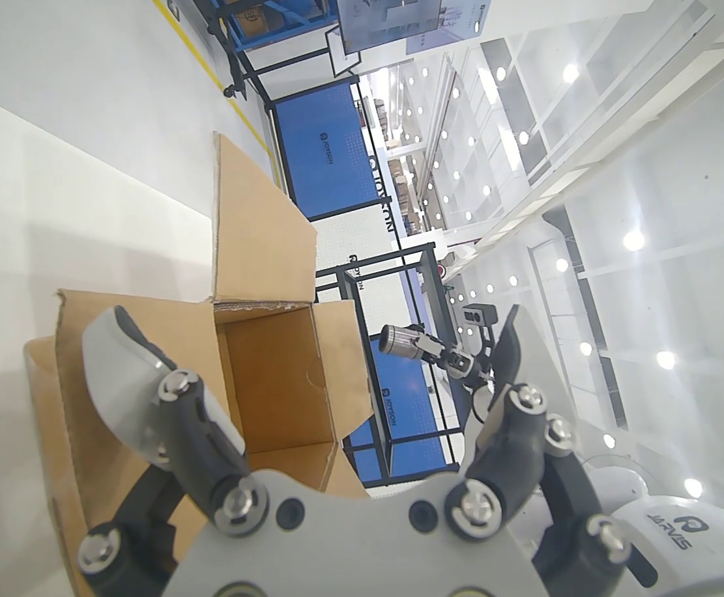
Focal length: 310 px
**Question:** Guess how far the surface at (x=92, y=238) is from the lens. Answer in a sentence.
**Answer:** The depth is 0.29 m.

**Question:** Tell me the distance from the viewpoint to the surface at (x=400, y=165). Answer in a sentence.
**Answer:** Its depth is about 5.40 m.

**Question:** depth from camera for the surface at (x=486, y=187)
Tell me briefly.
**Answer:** About 5.35 m.

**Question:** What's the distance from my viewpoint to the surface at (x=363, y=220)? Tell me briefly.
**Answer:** Approximately 3.23 m.

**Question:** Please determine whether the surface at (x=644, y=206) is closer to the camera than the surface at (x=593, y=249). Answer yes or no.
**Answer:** Yes

